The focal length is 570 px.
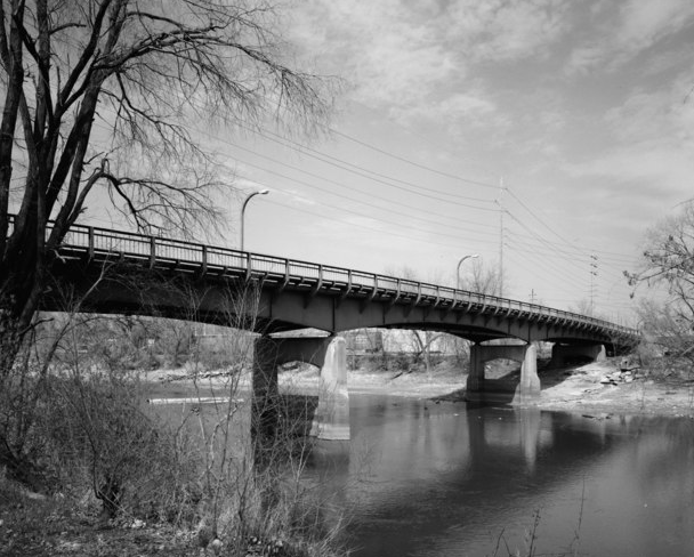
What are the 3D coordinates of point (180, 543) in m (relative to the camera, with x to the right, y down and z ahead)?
(-1.84, 2.94, 6.28)

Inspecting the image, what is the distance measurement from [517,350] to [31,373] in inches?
1527

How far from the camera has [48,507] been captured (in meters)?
6.90

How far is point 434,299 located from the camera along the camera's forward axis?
104ft

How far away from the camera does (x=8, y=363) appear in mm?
8039

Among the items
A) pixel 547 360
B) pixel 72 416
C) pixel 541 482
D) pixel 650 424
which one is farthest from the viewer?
pixel 547 360

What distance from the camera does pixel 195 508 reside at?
24.5ft

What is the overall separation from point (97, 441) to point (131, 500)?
3.06 feet

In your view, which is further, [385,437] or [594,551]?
[385,437]

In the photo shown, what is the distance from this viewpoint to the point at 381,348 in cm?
6158

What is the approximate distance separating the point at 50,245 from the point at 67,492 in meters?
4.80

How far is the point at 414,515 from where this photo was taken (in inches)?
534

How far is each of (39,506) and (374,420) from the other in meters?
25.8

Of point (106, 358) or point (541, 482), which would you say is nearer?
point (106, 358)

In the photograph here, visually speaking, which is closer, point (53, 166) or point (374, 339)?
point (53, 166)

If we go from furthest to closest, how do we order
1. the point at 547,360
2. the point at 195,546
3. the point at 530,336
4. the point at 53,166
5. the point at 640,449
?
the point at 547,360 > the point at 530,336 > the point at 640,449 > the point at 53,166 > the point at 195,546

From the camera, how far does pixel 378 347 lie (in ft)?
205

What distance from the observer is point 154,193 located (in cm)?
1259

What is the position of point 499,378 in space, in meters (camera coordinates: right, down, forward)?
(12.64, 8.32, 48.12)

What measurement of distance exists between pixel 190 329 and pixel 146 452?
619 cm

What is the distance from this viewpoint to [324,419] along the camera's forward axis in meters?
25.2

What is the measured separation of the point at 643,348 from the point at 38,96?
21981 millimetres

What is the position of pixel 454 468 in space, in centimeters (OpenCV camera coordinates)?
(358, 635, 1926)
